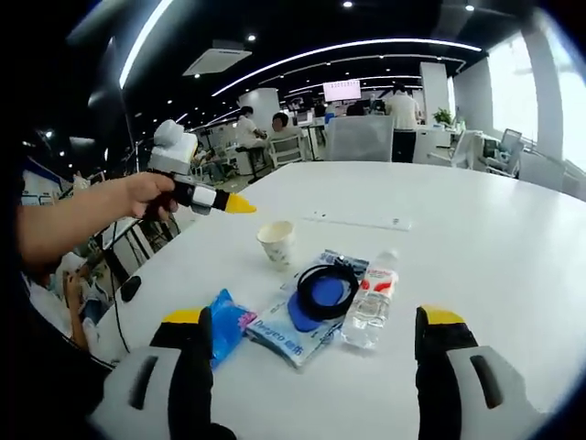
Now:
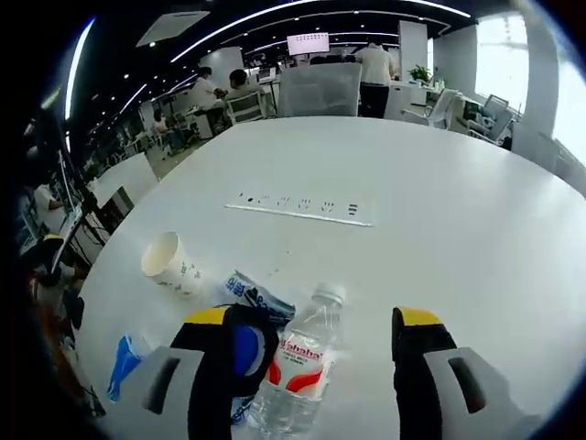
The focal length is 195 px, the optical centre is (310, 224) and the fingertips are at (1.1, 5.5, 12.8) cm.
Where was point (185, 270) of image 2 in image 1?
[292, 245]
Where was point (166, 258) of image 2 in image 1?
[283, 233]
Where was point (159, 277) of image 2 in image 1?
[273, 245]
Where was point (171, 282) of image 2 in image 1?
[281, 251]
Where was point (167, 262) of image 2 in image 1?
[284, 235]
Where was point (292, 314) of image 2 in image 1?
[367, 265]
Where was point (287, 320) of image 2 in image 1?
[364, 269]
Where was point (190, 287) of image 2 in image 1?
[290, 259]
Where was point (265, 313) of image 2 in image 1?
[350, 268]
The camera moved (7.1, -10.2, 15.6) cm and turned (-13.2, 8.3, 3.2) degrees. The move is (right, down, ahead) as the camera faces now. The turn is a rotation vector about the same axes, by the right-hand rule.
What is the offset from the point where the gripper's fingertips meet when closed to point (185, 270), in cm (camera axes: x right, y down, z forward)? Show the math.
Match in image 1: (292, 245)
Lens distortion: too large to triangulate
Estimated depth ~ 20.7 cm
Right of the camera ~ -16.1 cm
Down from the camera ~ 6.0 cm
From the fingertips = (right, down, depth) - fingertips = (-16.1, 6.0, 20.7) - (1.1, 5.5, 12.8) = (-17.2, 0.5, 7.9) cm
Between the fingers? no
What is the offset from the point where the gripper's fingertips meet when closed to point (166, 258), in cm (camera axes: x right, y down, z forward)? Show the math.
Match in image 1: (283, 233)
Lens distortion: too large to triangulate
Estimated depth ~ 20.7 cm
Right of the camera ~ -19.6 cm
Down from the camera ~ 4.7 cm
From the fingertips = (right, down, depth) - fingertips = (-19.6, 4.7, 20.7) - (1.1, 5.5, 12.8) = (-20.7, -0.8, 7.9) cm
Between the fingers? no
